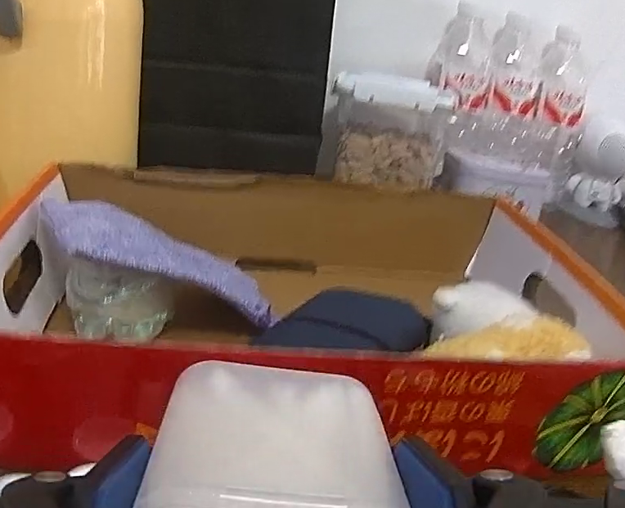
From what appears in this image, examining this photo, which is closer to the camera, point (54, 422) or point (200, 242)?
point (54, 422)

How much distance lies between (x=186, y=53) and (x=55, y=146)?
7.26 inches

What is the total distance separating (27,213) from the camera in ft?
1.078

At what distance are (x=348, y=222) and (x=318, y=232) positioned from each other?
2.3 centimetres

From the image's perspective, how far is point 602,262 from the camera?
0.583m

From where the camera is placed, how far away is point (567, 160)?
69.7cm

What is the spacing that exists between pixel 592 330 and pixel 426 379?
143 millimetres

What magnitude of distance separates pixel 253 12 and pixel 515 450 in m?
0.458

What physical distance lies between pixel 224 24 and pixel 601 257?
44.8cm

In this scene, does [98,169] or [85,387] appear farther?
[98,169]

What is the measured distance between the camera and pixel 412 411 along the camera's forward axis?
23.3 cm

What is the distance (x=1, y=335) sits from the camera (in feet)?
0.645

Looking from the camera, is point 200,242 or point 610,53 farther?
point 610,53

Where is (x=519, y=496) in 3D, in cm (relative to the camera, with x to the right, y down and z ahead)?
(3.5, 4.0, 9.3)

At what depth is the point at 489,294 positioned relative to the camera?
33.4 cm

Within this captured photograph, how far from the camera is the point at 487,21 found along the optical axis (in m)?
0.664

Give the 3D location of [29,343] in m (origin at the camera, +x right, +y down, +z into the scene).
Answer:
(-0.100, 0.031, 0.199)

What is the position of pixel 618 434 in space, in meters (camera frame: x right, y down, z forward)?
(0.107, 0.060, 0.187)

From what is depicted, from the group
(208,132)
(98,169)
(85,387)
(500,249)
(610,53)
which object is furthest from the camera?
(610,53)

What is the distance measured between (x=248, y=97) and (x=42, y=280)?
12.28 inches

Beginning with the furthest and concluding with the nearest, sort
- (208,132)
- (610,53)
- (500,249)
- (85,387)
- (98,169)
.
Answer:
1. (610,53)
2. (208,132)
3. (500,249)
4. (98,169)
5. (85,387)

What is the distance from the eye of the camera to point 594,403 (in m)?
0.247

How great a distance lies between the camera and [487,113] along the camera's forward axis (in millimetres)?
665
